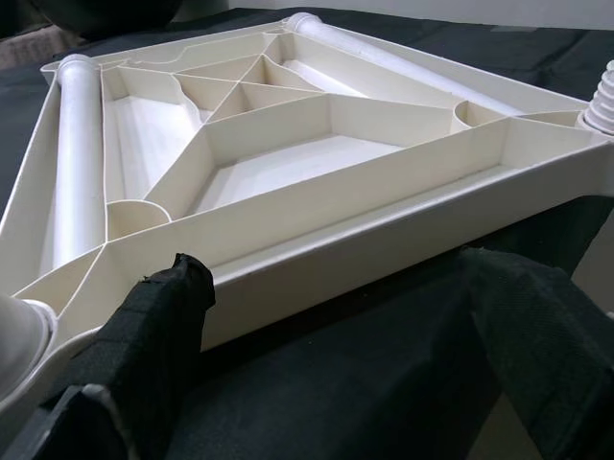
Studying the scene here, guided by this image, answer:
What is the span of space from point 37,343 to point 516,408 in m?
0.12

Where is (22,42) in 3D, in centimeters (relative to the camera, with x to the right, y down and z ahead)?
(-65.9, -42.9, 88.8)

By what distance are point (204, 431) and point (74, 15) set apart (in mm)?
989

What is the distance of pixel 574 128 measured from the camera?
206 mm

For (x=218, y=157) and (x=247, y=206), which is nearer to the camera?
(x=247, y=206)

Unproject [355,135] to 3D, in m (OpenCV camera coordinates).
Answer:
(0.035, -0.073, 0.300)

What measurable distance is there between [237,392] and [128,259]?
0.213 ft

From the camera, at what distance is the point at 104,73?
0.42 metres

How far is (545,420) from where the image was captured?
6.8cm

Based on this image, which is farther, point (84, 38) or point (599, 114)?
point (84, 38)

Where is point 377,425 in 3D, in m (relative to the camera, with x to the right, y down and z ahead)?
(0.023, 0.066, 0.131)

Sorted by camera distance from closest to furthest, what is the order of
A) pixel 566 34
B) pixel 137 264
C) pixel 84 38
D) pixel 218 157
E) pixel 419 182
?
pixel 137 264 < pixel 419 182 < pixel 218 157 < pixel 566 34 < pixel 84 38

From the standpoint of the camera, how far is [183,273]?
3.40 inches

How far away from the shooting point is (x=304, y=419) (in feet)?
0.43

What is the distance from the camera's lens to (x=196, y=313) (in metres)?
0.09

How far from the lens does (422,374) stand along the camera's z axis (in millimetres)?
146

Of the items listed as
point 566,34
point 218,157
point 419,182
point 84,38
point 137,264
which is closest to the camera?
point 137,264

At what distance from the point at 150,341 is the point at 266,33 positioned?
50.4 centimetres

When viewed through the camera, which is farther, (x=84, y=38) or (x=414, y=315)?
(x=84, y=38)

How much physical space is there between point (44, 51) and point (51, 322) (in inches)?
41.78

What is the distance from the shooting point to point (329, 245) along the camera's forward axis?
15.2cm

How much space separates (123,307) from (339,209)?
0.14 meters

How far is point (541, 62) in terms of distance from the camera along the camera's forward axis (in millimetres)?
424
